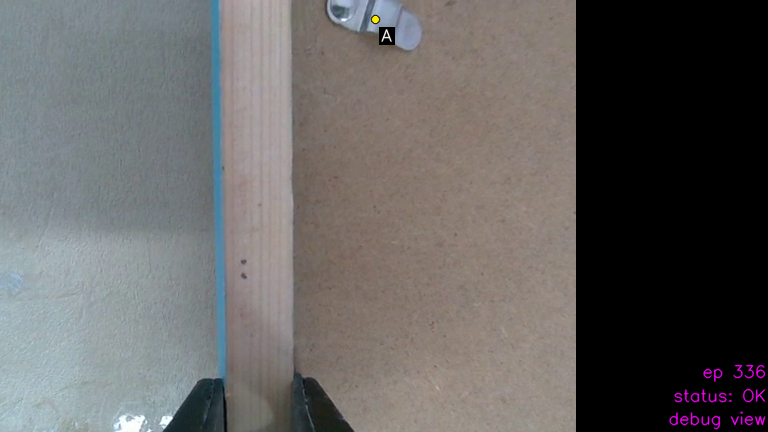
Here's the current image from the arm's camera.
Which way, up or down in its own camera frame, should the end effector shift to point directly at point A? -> Up
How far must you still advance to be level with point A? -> Approx. 9.8cm
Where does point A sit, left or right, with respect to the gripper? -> Right
